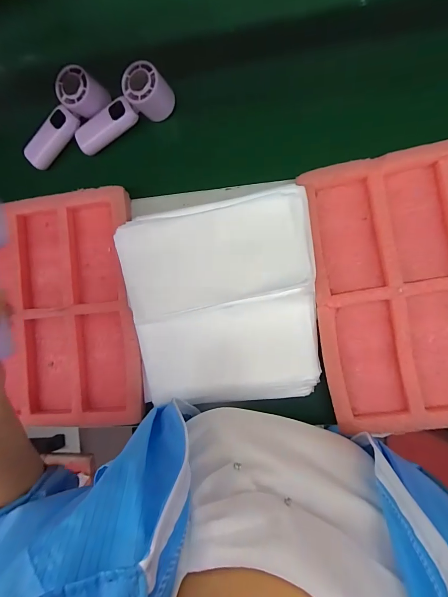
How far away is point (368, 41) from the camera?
598 millimetres

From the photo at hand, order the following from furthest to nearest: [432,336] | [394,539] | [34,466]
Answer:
1. [432,336]
2. [34,466]
3. [394,539]

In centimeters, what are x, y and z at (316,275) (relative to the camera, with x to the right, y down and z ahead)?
(11.6, -2.9, 39.3)

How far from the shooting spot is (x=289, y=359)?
41.3 centimetres

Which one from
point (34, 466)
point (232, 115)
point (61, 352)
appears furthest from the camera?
point (232, 115)

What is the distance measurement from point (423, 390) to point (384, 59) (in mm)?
619

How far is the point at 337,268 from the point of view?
40.5cm

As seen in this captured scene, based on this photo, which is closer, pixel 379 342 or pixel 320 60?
pixel 379 342

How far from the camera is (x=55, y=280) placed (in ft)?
1.527

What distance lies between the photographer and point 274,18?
62.3 centimetres

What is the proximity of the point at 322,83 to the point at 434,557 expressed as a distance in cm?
78.4

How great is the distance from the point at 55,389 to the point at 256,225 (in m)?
0.379

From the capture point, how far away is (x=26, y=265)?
477 mm

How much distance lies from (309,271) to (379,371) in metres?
0.164

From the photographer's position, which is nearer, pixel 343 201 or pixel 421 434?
pixel 343 201

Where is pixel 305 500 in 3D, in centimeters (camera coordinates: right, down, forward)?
(7.0, 17.3, 26.8)

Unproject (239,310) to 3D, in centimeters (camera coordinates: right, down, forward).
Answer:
(2.0, 1.6, 41.5)

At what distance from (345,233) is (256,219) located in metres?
0.117

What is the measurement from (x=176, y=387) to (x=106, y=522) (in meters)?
0.212

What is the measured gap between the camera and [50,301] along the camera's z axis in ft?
1.540

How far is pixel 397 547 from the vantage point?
0.231 meters

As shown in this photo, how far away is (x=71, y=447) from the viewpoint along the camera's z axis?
2.631 ft

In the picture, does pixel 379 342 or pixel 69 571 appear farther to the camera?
pixel 379 342
